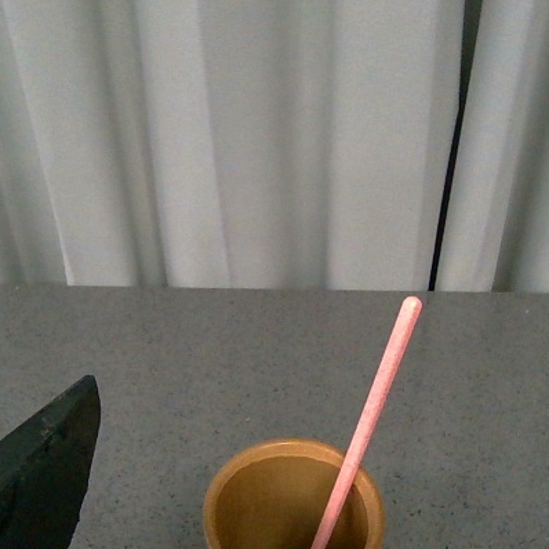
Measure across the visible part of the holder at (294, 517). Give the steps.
Physical size ≈ 8.3 cm
Edges: (203, 515), (384, 515)
Apparent size = 384 - 203 = 181 px
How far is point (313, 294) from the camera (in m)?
0.663
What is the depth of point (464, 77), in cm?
55.5
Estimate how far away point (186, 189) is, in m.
0.607
